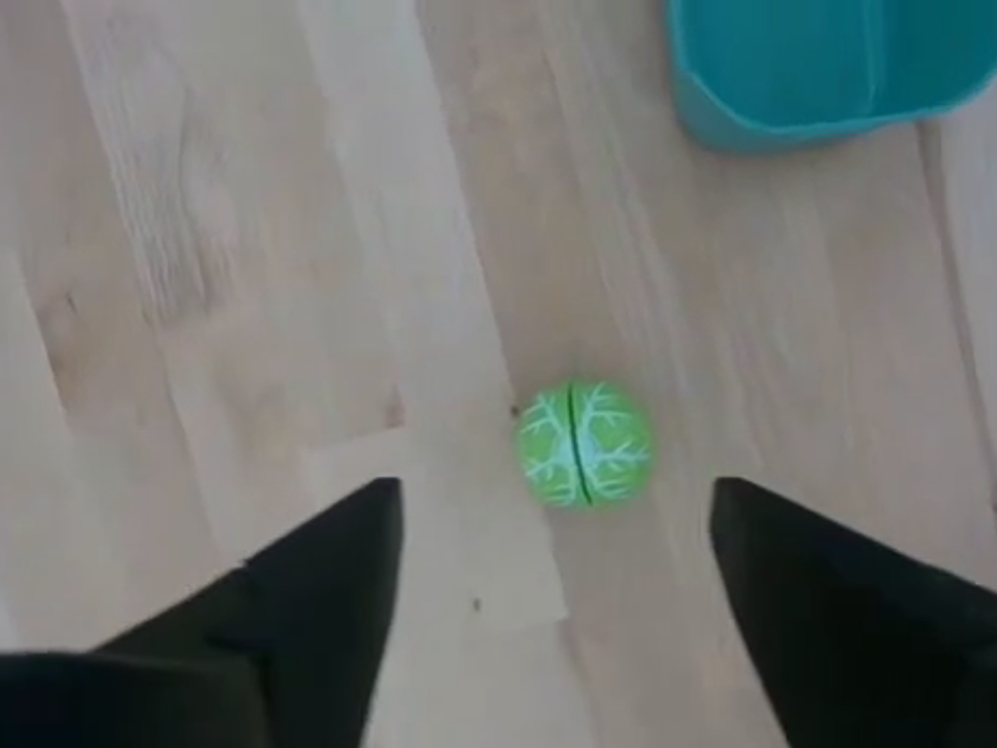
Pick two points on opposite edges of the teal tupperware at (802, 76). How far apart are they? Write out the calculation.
Real span ≈ 9.8 cm
Edges: (675, 76), (991, 76)
Span in pixels = 991 - 675 = 316 px
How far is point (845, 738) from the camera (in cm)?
7.5
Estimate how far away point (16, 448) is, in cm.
29.1
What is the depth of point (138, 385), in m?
0.289
